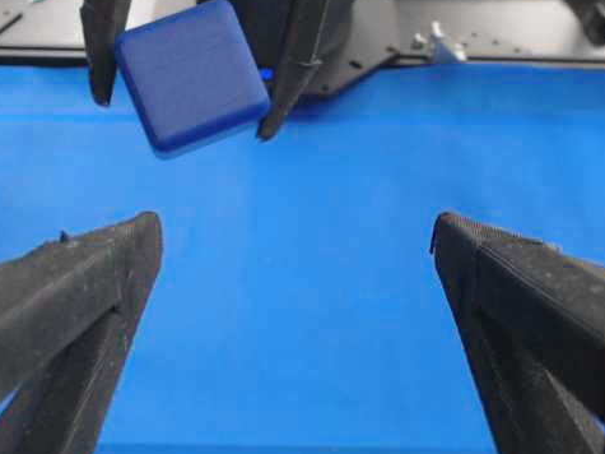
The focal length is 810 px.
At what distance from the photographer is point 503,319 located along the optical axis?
0.127 meters

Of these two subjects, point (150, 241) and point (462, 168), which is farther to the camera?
point (462, 168)

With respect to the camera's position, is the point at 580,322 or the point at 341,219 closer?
the point at 580,322

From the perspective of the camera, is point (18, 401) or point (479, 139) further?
point (479, 139)

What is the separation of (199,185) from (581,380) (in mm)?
469

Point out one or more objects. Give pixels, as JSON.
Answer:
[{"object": "cube", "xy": [191, 77]}]

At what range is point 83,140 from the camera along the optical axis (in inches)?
22.77

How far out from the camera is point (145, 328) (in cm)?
47.1

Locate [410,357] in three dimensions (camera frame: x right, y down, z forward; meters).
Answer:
(0.062, 0.074, 0.466)

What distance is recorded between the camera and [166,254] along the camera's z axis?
0.510 m

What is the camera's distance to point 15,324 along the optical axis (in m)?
0.101

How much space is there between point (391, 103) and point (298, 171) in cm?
10.1

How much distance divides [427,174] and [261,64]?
153 millimetres

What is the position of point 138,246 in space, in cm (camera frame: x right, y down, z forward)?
(-3.0, 0.4, 14.8)

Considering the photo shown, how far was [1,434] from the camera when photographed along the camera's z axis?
0.415ft

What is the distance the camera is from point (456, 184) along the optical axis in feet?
1.857

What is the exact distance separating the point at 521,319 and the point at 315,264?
0.393m

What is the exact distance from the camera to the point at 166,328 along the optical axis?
18.58 inches
